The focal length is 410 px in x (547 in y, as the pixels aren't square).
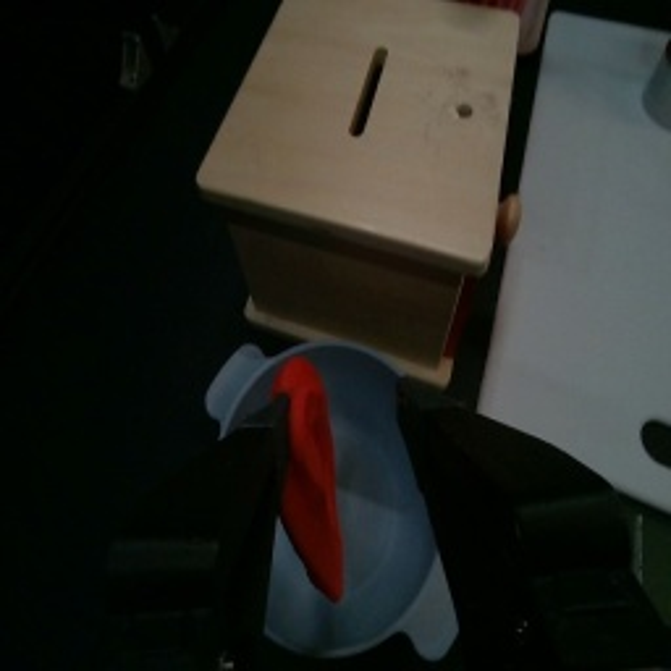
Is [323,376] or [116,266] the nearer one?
[323,376]

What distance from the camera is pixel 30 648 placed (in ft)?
0.78

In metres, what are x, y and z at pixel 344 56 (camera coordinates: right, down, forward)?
(0.006, -0.129, 0.250)

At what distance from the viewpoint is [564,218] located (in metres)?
0.33

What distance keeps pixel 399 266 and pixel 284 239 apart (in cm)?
6.7

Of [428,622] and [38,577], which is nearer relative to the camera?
[428,622]

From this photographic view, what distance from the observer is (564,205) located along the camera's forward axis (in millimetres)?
330

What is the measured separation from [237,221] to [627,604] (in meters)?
0.22

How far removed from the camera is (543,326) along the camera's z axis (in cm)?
29.2

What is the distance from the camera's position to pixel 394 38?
253 millimetres

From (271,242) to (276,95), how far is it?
65 millimetres

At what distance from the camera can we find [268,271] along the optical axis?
263 millimetres

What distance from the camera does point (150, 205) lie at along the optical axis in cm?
36.2

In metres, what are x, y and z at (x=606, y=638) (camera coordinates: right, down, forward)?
(0.043, 0.036, 0.064)

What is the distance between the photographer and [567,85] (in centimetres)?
38.2

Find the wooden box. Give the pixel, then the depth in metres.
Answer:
(365, 119), 0.248 metres

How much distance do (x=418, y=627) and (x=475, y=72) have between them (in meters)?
0.23

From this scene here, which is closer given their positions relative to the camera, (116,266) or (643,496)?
(643,496)
